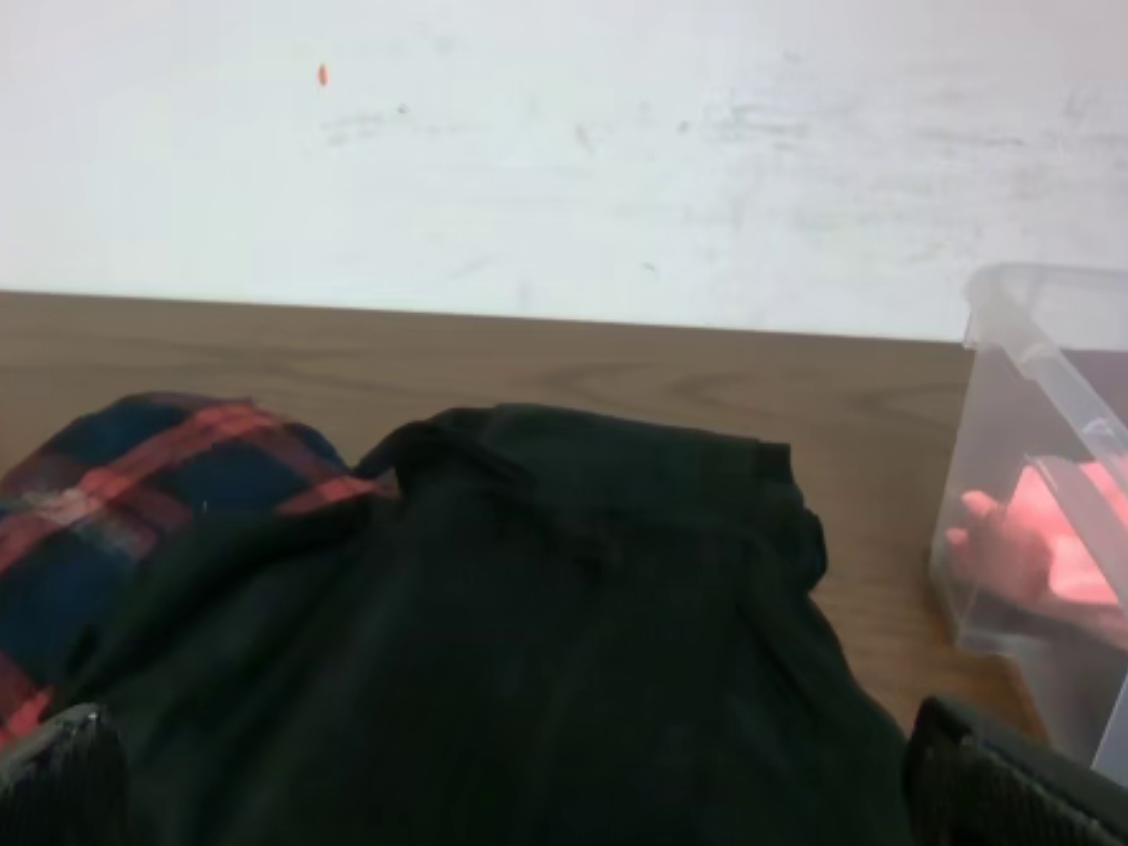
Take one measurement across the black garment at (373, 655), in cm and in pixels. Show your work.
Actual size ≈ 25.5 cm
Edge pixels: (79, 656), (839, 654)
Apparent size = sqrt((839 - 79)^2 + (656 - 654)^2) = 760 px
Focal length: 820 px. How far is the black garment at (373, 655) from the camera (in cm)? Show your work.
Depth = focal length * actual size / apparent size = 820 * 25.5 / 760 = 27.5 cm
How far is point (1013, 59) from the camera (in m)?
0.484
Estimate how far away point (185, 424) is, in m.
0.366
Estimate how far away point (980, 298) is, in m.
0.316
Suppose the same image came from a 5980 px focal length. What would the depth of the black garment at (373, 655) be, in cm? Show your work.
Depth = focal length * actual size / apparent size = 5980 * 25.5 / 760 = 200.6 cm
